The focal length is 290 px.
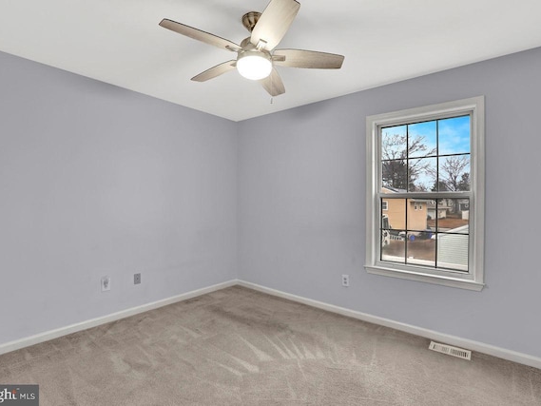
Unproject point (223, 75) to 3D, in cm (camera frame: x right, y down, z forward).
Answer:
(-45, -123, 281)

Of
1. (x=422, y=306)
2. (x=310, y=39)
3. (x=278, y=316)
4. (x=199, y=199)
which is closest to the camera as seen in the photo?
(x=310, y=39)

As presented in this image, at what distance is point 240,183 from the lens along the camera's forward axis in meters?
4.43

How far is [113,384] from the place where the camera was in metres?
2.07

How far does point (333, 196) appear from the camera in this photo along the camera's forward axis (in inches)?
133

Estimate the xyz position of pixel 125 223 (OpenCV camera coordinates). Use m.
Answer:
(-1.59, 0.23, 3.22)

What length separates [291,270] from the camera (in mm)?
3785

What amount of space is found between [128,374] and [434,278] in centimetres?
269

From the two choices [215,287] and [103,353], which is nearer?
[103,353]

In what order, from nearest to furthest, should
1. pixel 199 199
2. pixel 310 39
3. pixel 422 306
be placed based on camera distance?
1. pixel 310 39
2. pixel 422 306
3. pixel 199 199

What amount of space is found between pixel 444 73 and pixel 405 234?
1557 mm

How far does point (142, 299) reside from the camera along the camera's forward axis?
11.1ft

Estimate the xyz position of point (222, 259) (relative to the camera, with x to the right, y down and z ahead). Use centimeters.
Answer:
(-69, 82, 427)

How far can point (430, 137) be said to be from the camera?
110 inches

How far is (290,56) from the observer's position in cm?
193

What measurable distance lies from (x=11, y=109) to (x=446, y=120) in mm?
3838

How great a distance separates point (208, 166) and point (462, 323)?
337 centimetres

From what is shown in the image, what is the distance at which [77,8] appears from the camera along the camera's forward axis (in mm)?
1881

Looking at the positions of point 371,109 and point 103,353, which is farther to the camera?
point 371,109

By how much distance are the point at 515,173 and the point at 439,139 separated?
26.9 inches

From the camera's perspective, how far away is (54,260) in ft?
8.94

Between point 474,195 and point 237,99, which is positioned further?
point 237,99

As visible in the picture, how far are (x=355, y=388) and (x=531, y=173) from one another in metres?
2.12
